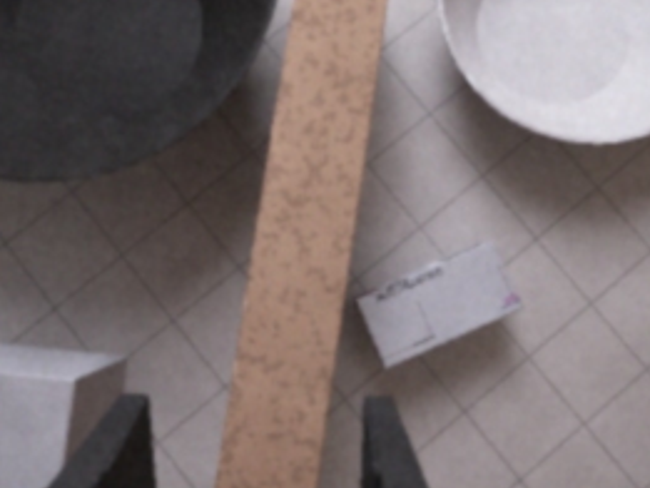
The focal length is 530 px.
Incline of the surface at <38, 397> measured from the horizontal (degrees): 0
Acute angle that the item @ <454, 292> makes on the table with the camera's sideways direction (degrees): 23
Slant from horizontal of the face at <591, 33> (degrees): 0
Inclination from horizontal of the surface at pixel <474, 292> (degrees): 0
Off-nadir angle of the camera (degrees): 4
